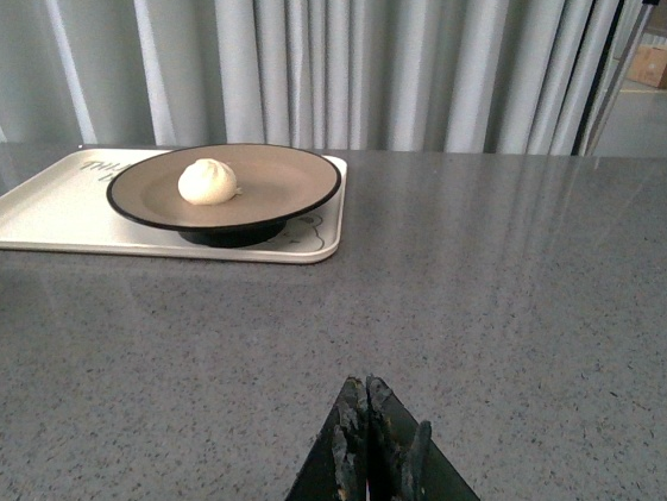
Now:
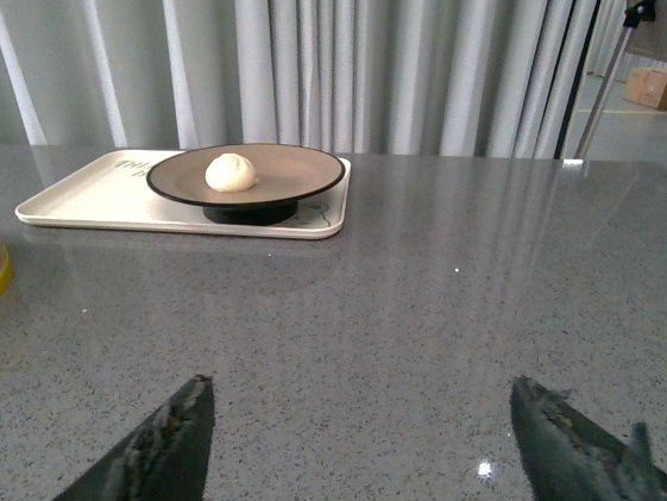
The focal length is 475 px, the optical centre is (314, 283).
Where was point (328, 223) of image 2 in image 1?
[322, 242]
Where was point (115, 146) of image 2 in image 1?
[84, 143]
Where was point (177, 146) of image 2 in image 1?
[153, 143]
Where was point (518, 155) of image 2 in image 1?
[534, 149]
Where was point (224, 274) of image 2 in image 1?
[197, 313]
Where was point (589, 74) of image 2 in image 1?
[612, 59]
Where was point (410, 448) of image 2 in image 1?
out of view
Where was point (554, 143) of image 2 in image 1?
[573, 135]
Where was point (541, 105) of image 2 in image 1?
[560, 95]
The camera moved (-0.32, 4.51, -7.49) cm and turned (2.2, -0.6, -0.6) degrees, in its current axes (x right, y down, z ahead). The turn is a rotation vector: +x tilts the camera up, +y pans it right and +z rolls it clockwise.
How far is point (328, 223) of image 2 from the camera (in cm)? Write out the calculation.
Match in image 1: (322, 242)
Lens distortion: small
With the camera's turn undone = (322, 242) rotated by (-2.2, 0.6, 0.6) degrees = (327, 260)
Disparity in y = 260 − 223 = 37 px
Pixels from centre = 260 − 283 = -23 px
Depth = (focal length × move down − pixels from centre × move ahead) / disparity = (475 × 4.51 − (-23) × (-7.49)) / 37 = (2142.25 − 172.27) / 37 = 1969.98 / 37 = 53.2 cm
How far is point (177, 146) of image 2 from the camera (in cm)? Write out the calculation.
Match in image 1: (153, 143)
Lens distortion: small
With the camera's turn undone = (153, 143) rotated by (-2.2, 0.6, 0.6) degrees = (162, 161)
Disparity in x = 162 − 177 = -15 px
Pixels from centre = 162 − 314 = -152 px
Depth = (focal length × move right − pixels from centre × move ahead) / disparity = (475 × (-0.32) − (-152) × (-7.49)) / (-15) = (-152 − 1138.48) / (-15) = -1290.48 / (-15) = 86.0 cm
